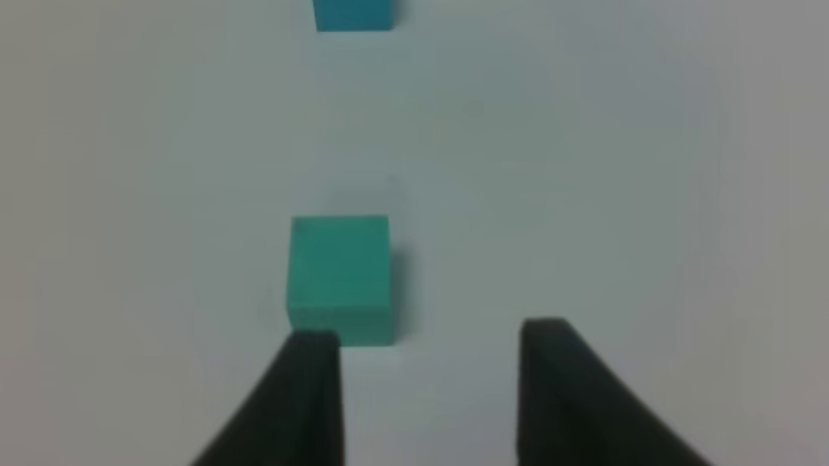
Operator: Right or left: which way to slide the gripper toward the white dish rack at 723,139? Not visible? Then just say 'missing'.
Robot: missing
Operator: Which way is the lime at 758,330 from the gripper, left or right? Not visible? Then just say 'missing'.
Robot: missing
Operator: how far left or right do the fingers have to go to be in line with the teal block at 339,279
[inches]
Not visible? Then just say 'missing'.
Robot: left 0.8 inches
